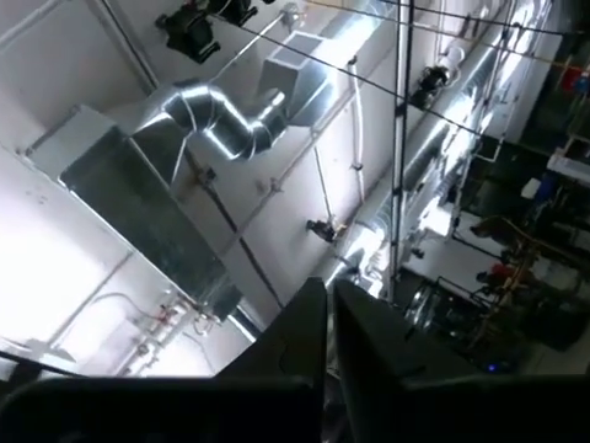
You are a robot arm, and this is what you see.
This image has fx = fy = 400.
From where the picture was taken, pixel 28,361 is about 6.4 feet away.
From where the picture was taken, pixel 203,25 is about 6.3 feet away.
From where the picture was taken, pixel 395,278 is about 16.3 feet away.
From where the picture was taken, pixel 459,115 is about 13.8 feet away.
